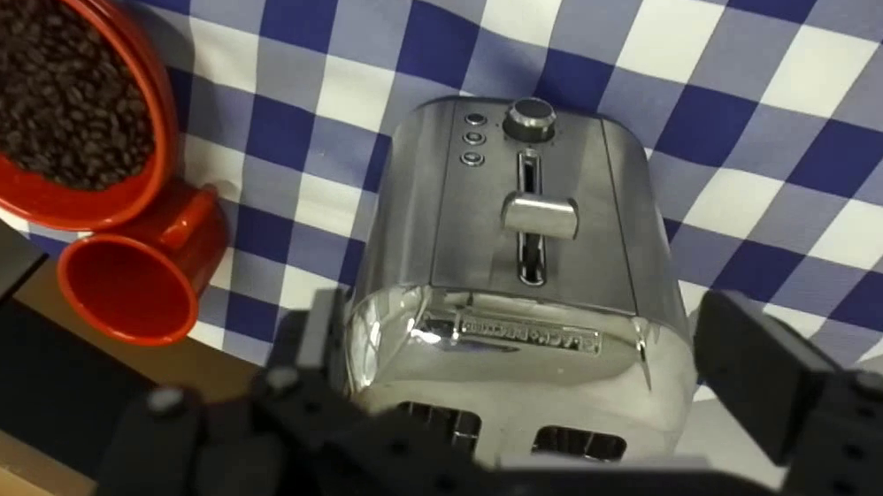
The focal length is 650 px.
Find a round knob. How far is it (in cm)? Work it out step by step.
Location: (530, 118)
Edge pixels: (507, 112), (552, 127)
Span in pixels = √((552 - 507)² + (127 - 112)²) = 47 px
Actual span ≈ 2.3 cm
Distance = focal length × actual span / span in pixels = 650 × 2.3 / 47 = 31.8 cm
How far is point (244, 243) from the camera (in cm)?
47.8
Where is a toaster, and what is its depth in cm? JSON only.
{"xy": [518, 333], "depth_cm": 25.0}
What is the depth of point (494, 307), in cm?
25.2
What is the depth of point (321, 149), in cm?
41.8
